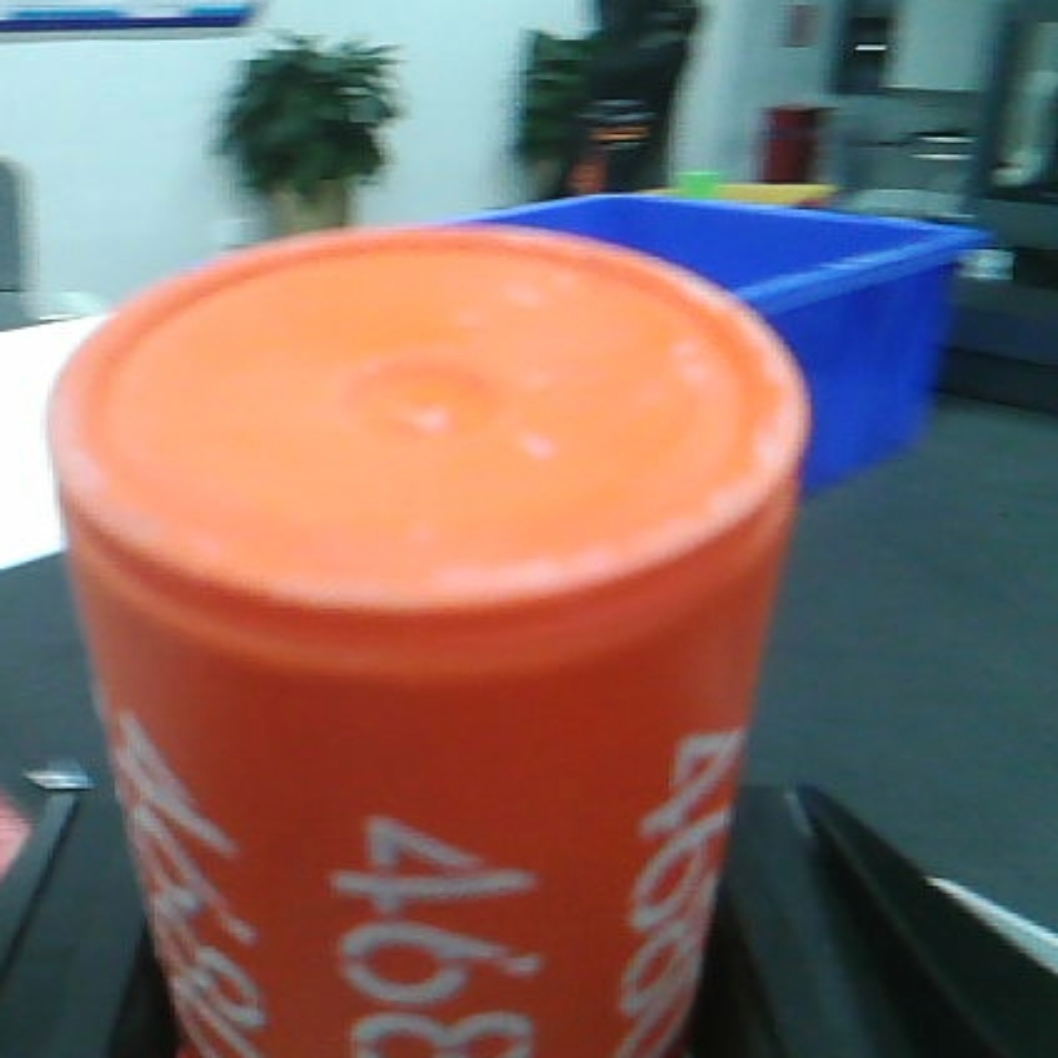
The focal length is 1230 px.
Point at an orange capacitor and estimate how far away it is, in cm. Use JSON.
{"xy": [432, 704], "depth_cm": 6.7}
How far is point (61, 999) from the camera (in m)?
0.085
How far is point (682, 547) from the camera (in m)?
0.069
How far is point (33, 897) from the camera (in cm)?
9.5
